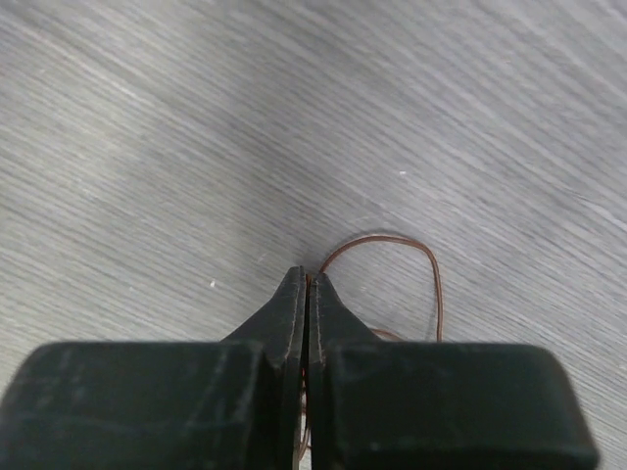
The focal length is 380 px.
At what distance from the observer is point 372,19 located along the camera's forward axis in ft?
0.405

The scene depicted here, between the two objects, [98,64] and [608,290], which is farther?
[608,290]

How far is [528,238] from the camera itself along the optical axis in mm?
153

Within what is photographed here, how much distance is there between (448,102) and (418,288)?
0.073 meters

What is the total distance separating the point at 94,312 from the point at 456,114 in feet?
0.525

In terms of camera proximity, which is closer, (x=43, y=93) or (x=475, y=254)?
(x=43, y=93)

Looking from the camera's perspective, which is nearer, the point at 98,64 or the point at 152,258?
the point at 98,64

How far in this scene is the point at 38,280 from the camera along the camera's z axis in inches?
5.89

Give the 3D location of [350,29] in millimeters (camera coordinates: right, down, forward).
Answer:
(12, -67, 124)

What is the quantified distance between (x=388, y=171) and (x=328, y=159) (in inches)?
0.89

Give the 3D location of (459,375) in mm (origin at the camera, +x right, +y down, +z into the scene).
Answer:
(13, 12, 33)

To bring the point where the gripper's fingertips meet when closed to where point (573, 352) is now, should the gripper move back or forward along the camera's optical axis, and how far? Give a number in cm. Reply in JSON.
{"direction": "forward", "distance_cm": 2.4}

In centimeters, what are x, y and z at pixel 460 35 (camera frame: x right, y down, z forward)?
(4.9, -6.6, 12.6)

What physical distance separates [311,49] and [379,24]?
24 millimetres

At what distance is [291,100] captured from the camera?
0.131m

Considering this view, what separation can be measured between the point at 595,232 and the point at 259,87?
0.143 meters

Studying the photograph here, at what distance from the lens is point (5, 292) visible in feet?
0.495

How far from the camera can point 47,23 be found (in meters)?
0.120

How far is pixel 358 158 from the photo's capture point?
139 mm

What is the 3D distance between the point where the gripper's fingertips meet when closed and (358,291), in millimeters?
23

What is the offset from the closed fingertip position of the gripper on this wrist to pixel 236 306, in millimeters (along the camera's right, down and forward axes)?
(-29, 12, 8)

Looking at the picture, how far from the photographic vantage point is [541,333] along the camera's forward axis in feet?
0.555

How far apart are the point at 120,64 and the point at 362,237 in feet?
0.339

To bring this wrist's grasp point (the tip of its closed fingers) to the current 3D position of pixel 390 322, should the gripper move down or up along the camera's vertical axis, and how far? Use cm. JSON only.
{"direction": "down", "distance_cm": 2.0}

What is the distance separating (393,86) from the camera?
13.1 centimetres
